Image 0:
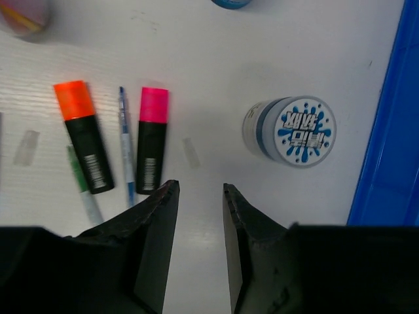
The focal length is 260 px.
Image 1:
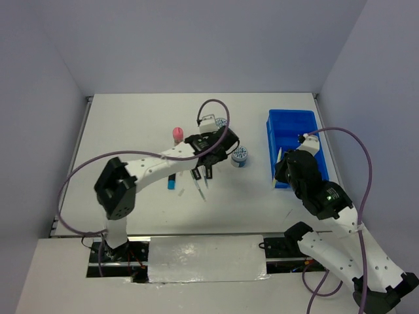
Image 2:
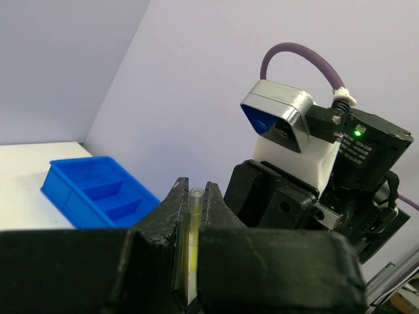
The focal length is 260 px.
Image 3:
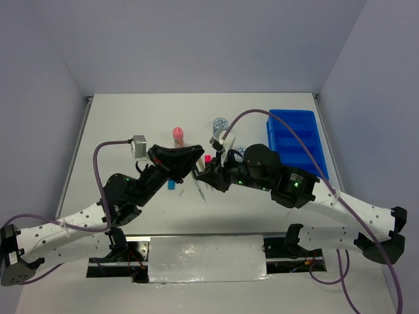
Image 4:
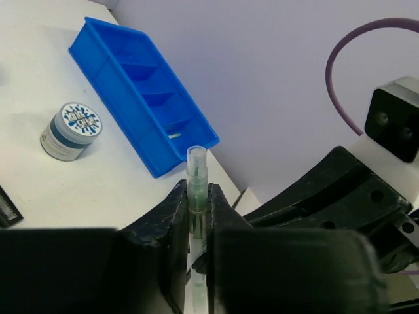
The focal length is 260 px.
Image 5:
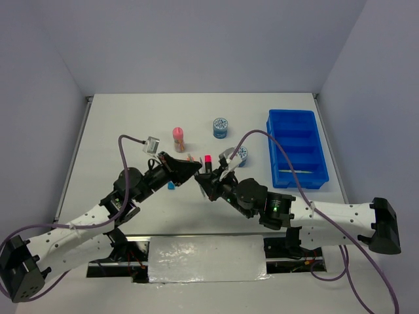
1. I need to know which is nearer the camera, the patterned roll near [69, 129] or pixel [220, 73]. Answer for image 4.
The patterned roll near [69, 129] is closer.
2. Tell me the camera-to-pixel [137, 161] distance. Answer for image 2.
Somewhere near 87.7 cm.
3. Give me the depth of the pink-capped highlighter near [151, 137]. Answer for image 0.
24.6 cm or so.
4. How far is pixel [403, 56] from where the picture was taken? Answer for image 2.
About 58.7 cm.
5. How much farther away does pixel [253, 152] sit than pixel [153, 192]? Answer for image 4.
Roughly 26.3 cm farther from the camera.
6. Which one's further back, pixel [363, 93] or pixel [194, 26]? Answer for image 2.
Looks like pixel [194, 26].
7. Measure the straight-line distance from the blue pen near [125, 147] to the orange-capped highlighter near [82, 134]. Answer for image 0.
I'd say 4.0 cm.
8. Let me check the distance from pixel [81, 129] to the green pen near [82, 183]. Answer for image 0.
About 5.2 cm apart.
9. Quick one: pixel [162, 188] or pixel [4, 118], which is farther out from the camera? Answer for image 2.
My answer is pixel [162, 188].
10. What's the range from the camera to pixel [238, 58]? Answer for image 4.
Somewhere near 70.4 cm.
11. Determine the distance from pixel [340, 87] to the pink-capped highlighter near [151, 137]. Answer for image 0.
Looks like 22.6 cm.
